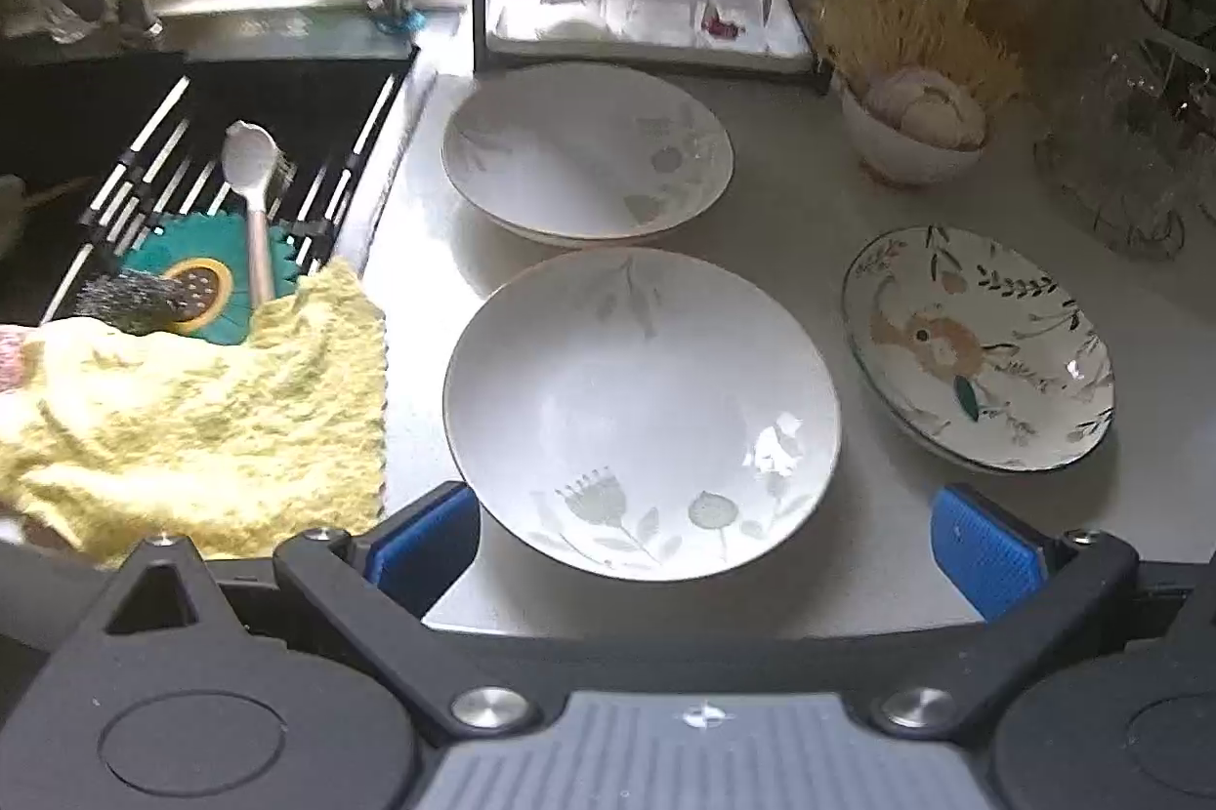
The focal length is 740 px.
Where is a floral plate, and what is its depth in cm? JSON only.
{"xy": [570, 155], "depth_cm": 48.9}
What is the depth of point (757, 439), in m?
0.36
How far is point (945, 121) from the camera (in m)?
0.46
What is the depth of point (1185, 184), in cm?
50.5
